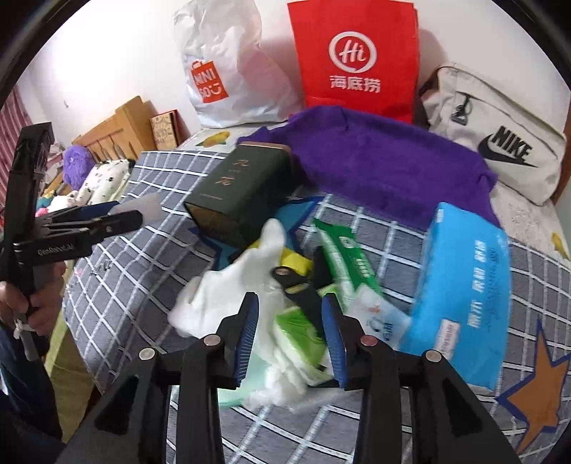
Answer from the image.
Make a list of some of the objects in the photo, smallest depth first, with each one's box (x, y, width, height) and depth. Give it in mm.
1. green snack packet: [274, 284, 62, 101]; 132 mm
2. white blue packet: [345, 284, 66, 65]; 142 mm
3. white plastic bag: [168, 218, 139, 188]; 146 mm
4. green snack packet: [313, 219, 69, 93]; 183 mm
5. dark green box: [184, 142, 111, 107]; 197 mm
6. purple cloth: [241, 106, 259, 124]; 275 mm
7. book: [150, 110, 30, 41]; 680 mm

